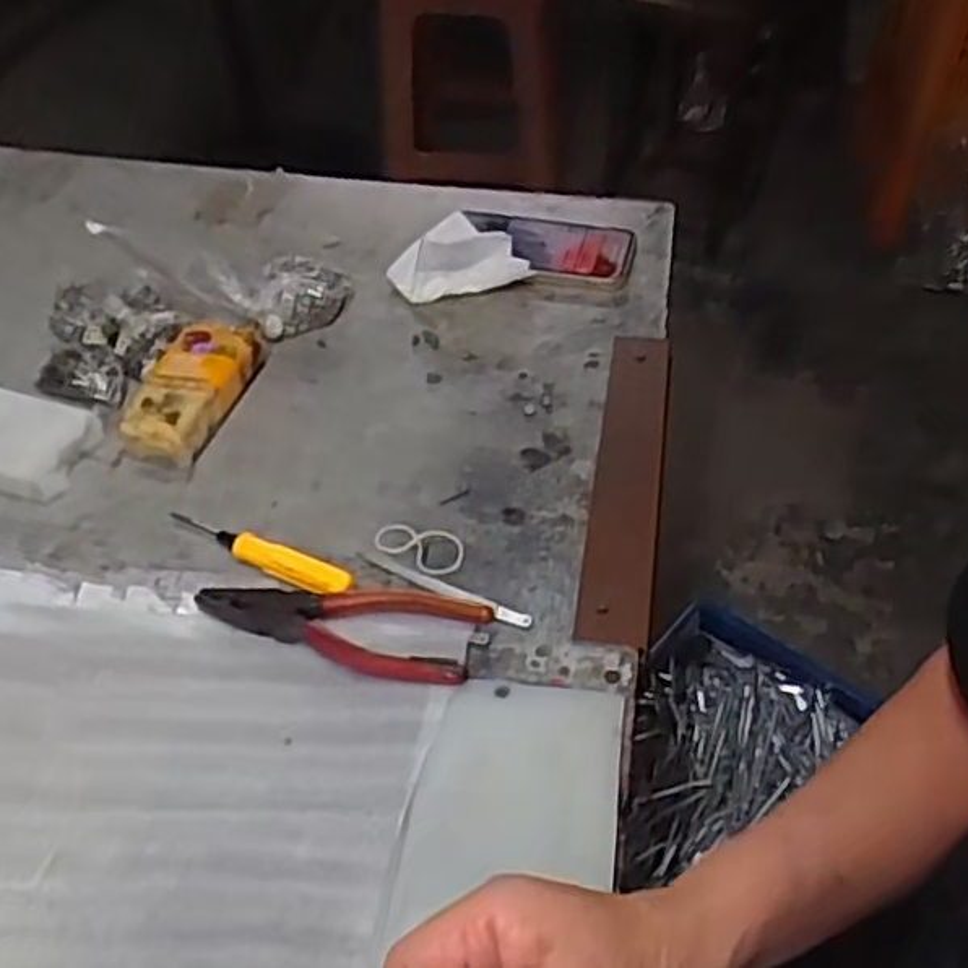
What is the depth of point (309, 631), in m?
0.49
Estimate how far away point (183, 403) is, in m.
0.60
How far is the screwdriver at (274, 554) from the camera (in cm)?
54.1
